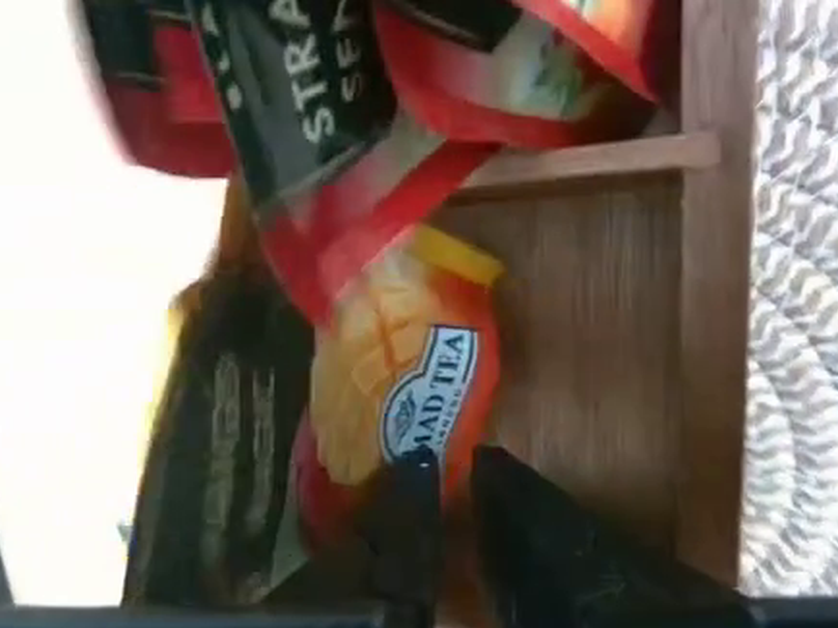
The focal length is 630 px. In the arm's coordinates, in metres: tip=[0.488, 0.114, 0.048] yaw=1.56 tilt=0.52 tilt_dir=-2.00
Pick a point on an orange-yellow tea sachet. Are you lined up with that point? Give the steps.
Orange-yellow tea sachet: pixel (404, 387)
Going straight down, the gripper lands at: (524, 407)
Error right in the image ~ -0.003 m
Error up in the image ~ 0.015 m
Image right, in the arm's axes = (cos(yaw), sin(yaw)) = (cos(1.56), sin(1.56)) = (0.011, 1.000)
Image up, in the arm's axes = (-sin(yaw), cos(yaw)) = (-1.000, 0.011)
Move = error right * image right + error up * image up = -0.003 * (0.011, 1.000) + 0.015 * (-1.000, 0.011) = (-0.015, -0.003) m
Goal = tip + move = (0.488, 0.114) + (-0.015, -0.003) = (0.473, 0.111) m
Distance to move = sqrt((-0.015)**2 + (-0.003)**2) = 0.015 m
Lined up (within 0.02 m)? 0.015 < 0.02, so yes
